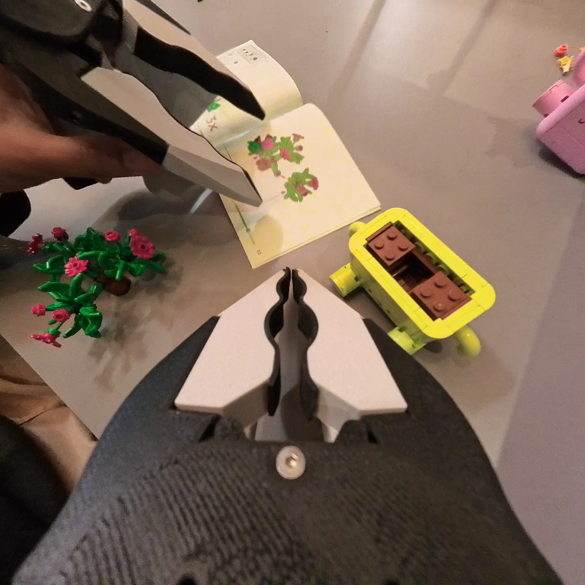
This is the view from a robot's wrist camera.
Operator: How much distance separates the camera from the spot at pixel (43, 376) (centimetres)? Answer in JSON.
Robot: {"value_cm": 17.0}
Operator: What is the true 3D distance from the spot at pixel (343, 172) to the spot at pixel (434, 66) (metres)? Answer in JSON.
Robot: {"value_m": 0.143}
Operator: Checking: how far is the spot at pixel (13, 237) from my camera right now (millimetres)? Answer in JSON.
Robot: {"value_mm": 223}
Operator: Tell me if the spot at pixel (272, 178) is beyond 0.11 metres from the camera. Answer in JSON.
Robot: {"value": true}
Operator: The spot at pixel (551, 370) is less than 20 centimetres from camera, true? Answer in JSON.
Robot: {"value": true}
